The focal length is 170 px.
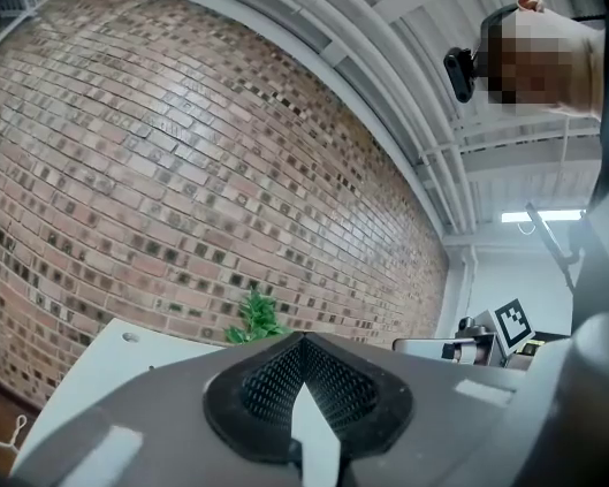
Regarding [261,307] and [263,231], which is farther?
[263,231]

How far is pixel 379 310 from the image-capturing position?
1.243 m

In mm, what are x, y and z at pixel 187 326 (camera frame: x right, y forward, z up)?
(-439, 534, -308)

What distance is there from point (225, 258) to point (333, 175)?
2.378 feet

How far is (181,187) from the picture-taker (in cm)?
53.5

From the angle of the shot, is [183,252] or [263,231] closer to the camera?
[183,252]

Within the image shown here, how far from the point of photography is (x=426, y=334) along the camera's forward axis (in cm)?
210.6

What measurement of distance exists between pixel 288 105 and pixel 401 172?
1.212 meters

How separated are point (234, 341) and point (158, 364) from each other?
0.808 ft

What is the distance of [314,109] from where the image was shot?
890 millimetres

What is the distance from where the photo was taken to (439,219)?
7.251 ft

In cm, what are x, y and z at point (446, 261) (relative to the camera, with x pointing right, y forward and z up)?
(247.1, 255.5, -29.8)

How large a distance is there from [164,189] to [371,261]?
3.964ft

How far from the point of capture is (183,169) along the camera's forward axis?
536mm

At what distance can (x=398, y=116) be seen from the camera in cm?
108.5

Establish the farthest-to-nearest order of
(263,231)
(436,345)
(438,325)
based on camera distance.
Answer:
(438,325) > (263,231) > (436,345)

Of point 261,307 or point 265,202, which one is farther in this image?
point 265,202

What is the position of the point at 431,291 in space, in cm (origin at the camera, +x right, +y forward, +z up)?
(175.8, 206.1, -65.4)

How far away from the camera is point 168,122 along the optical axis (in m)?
0.486

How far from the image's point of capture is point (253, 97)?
0.680 m

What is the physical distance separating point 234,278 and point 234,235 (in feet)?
0.553

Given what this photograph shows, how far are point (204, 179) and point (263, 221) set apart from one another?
0.942 feet

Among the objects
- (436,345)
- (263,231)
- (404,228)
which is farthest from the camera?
(404,228)
